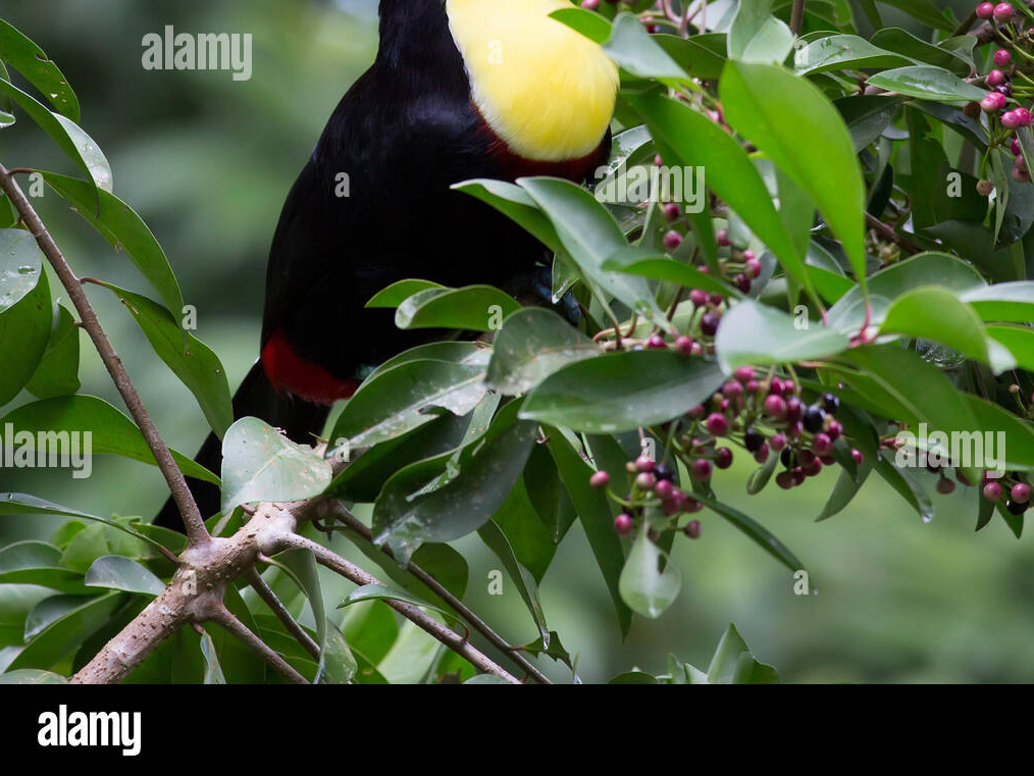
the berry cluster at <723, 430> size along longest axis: 11 cm.
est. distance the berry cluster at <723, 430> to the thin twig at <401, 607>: 23 cm.
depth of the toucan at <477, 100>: 122 cm.
